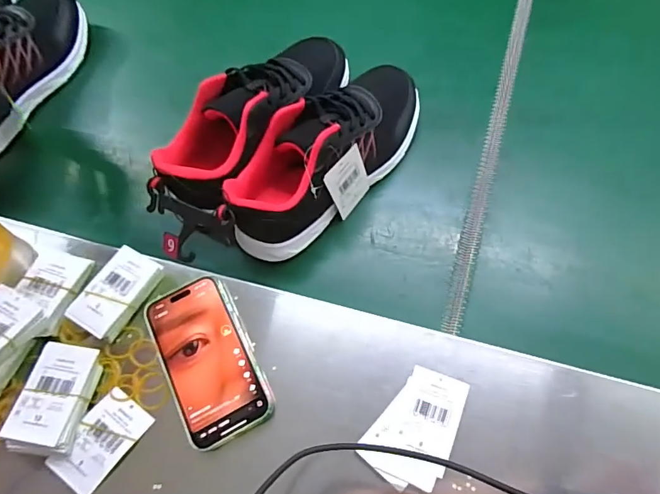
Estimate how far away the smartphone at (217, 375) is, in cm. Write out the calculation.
Edges: (178, 287), (238, 434)
True size parallel to the image plane ≈ 14.5 cm
Size in the image = √((238 − 178)² + (434 − 287)²) = 159 px
Focal length ≈ 420 px
Distance = focal length × true size ÷ size in the image = 420 × 14.5 ÷ 159 = 38.3 cm
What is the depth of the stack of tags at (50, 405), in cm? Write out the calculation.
Edges: (80, 346), (27, 453)
True size parallel to the image plane ≈ 10.4 cm
Size in the image = √((80 − 27)² + (453 − 346)²) = 119 px
Distance = focal length × true size ÷ size in the image = 420 × 10.4 ÷ 119 = 36.7 cm
